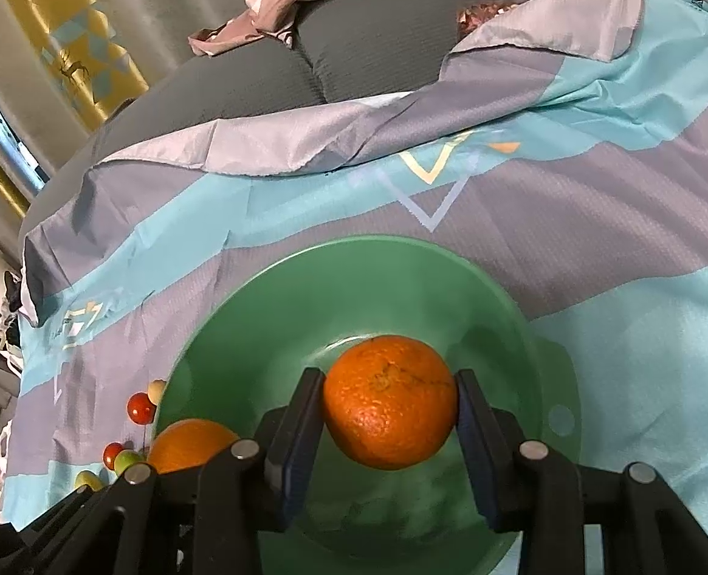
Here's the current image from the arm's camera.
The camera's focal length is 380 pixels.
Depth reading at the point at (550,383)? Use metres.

About 0.120 meters

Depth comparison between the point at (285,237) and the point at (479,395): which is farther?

The point at (285,237)

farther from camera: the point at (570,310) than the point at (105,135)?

No

